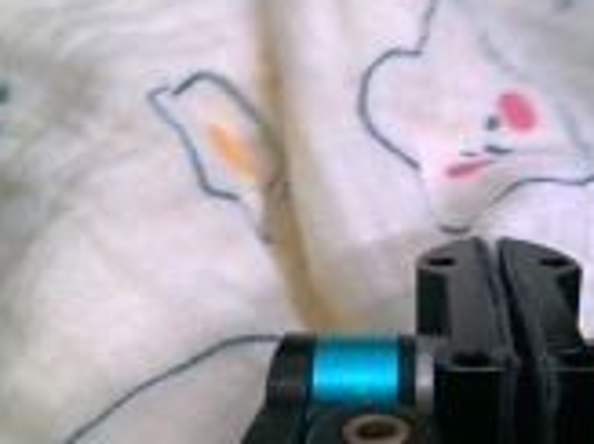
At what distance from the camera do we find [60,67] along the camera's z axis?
0.145 meters

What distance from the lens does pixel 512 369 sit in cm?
8.0

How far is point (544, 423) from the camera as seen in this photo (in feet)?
0.245

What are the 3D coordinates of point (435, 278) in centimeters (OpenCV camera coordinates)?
(1.7, 0.7, 9.6)

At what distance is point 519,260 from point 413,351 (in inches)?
0.92

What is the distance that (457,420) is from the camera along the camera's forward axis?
77 millimetres

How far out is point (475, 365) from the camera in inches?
3.10

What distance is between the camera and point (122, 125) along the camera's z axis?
0.451 ft

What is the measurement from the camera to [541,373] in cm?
7.6

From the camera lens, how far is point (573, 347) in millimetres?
77

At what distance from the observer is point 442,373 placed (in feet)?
0.252

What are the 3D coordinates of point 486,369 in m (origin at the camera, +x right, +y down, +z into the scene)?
(0.019, 0.015, 0.076)

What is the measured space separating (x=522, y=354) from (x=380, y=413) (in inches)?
0.76

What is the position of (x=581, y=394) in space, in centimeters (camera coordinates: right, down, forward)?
(2.8, 1.7, 7.3)
